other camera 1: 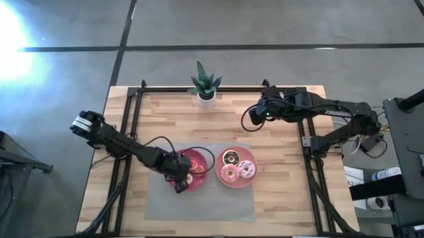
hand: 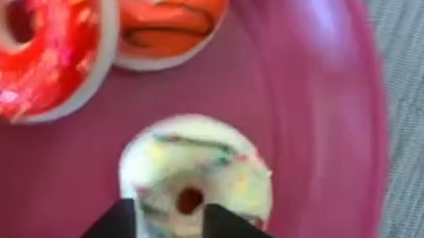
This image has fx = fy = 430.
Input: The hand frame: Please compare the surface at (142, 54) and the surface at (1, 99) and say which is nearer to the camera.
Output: the surface at (1, 99)
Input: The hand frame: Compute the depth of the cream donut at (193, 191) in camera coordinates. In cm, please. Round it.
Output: approximately 12 centimetres
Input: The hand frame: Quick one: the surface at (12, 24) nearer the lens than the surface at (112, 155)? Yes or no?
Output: yes
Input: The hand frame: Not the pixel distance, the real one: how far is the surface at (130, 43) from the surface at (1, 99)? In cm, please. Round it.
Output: approximately 4 centimetres
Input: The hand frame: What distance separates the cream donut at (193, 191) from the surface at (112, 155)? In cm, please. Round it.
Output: approximately 3 centimetres
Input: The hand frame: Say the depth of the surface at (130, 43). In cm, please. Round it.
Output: approximately 12 centimetres
